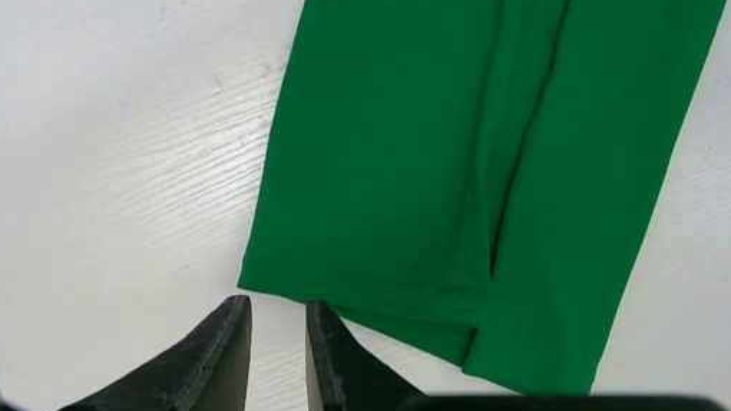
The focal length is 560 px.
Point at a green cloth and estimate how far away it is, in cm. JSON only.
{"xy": [499, 50], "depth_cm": 31.2}
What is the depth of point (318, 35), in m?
0.316
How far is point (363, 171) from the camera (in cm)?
32.0
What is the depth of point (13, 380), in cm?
34.6
